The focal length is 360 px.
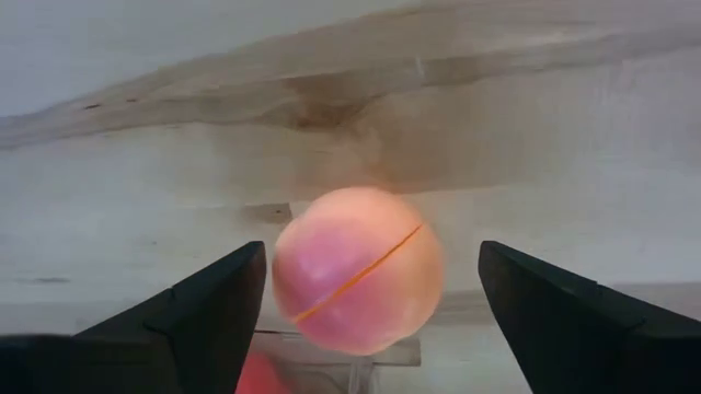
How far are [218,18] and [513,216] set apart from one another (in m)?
0.118

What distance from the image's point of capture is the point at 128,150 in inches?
5.29

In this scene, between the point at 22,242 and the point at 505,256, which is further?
the point at 22,242

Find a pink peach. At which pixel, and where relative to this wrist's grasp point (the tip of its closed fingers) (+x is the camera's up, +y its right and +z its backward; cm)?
[357, 284], offset (-0.4, -0.8, 1.6)

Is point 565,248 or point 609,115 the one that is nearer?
point 609,115

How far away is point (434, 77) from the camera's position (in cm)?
11.0

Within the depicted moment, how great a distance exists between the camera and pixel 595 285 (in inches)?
3.06

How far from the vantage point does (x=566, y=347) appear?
74 mm

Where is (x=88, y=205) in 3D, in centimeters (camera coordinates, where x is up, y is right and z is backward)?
(-0.4, -10.8, -14.8)

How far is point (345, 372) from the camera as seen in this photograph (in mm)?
171

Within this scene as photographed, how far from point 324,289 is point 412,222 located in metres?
0.030

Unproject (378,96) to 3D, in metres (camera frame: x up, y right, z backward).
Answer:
(0.032, 0.010, -0.115)

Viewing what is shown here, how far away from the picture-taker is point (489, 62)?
106mm

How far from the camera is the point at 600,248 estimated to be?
0.418ft

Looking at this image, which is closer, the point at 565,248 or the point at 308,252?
the point at 308,252

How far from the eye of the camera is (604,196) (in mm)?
119

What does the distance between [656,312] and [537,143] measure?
2.45 inches
